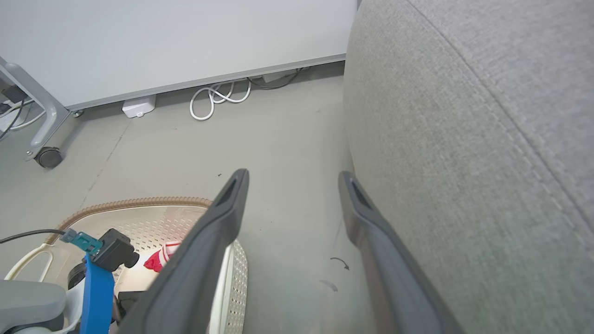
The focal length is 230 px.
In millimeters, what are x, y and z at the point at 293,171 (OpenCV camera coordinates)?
(-5, 16, 508)

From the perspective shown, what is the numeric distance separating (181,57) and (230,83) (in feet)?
0.58

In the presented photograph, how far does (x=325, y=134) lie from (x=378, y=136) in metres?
0.35

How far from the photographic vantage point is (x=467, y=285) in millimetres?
102

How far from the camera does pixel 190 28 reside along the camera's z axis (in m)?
0.54

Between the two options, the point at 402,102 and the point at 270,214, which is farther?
the point at 270,214

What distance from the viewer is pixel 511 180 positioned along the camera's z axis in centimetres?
9.4

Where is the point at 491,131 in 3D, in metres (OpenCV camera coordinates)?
(0.095, -0.016, 0.106)

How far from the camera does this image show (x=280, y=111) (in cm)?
63.8

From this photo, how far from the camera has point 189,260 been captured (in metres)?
0.06

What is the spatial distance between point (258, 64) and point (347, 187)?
626mm

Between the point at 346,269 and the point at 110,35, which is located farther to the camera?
the point at 110,35

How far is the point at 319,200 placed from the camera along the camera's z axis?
456mm

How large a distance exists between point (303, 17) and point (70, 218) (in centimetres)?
60.4

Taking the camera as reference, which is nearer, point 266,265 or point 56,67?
point 266,265

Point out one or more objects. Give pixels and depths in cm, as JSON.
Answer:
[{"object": "seat", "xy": [464, 139], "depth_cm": 11.6}, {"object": "caster wheel", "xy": [47, 156], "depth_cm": 61.5}]

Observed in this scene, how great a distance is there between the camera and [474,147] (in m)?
0.11

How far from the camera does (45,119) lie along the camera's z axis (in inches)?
27.57
